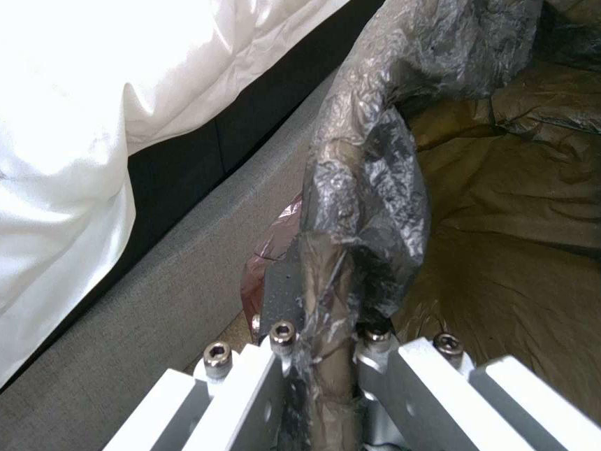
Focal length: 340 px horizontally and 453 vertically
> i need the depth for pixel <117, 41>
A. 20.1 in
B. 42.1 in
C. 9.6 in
C. 9.6 in
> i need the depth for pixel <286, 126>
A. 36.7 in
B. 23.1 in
B. 23.1 in
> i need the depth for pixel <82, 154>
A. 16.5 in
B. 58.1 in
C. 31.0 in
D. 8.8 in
D. 8.8 in
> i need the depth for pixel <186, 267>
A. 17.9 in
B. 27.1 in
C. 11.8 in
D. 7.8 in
A. 17.9 in
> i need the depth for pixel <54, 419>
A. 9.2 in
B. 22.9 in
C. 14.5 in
C. 14.5 in
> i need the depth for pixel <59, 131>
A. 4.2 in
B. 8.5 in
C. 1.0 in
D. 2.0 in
B. 8.5 in
